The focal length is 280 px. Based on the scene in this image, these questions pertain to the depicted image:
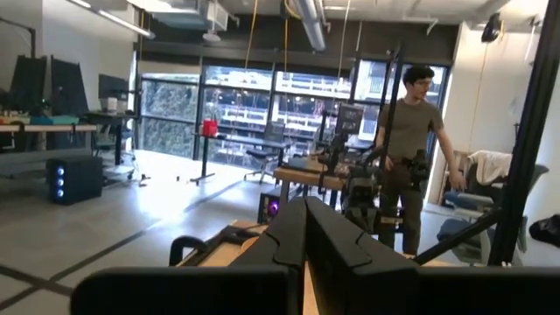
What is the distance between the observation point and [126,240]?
8.508ft

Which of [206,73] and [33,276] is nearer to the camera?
[33,276]

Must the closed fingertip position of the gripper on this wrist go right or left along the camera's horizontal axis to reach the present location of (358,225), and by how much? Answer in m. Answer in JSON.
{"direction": "right", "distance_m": 0.146}

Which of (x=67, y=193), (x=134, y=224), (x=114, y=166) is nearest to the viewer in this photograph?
(x=134, y=224)

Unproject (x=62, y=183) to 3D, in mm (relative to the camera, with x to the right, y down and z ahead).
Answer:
(-2468, 257, 3155)

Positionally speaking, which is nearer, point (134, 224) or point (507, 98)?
point (134, 224)

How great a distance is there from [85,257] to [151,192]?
5.860 feet

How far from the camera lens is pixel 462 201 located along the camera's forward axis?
8.164 ft

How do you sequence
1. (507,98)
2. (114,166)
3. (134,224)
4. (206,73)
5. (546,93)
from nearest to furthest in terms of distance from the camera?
(546,93) < (134,224) < (507,98) < (114,166) < (206,73)

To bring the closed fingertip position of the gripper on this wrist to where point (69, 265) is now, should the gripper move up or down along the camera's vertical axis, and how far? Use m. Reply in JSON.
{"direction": "down", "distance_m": 0.767}

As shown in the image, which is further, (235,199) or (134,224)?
(235,199)

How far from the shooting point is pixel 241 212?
3.641 meters

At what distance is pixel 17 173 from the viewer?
3.146 meters

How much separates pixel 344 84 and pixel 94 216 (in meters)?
3.966

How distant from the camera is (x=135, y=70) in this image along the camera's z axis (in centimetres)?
524.6

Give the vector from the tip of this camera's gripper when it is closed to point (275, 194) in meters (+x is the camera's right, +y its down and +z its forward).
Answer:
(-0.076, 0.323, 2.741)

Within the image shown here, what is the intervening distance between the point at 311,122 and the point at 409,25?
212.2 centimetres

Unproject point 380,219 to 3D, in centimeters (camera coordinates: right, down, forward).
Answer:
(21.0, 12.5, 60.4)

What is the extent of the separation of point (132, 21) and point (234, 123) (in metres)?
2.467

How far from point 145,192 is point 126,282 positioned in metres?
4.349

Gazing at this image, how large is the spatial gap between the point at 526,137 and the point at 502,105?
4.196m

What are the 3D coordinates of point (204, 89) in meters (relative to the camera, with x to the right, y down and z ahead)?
(-1.433, -1.311, 5.236)

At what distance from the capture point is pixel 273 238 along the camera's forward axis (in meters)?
0.071

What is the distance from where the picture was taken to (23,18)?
3550 millimetres

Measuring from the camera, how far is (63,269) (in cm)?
203.9

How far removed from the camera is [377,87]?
467.7cm

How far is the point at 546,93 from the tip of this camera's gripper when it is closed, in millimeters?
784
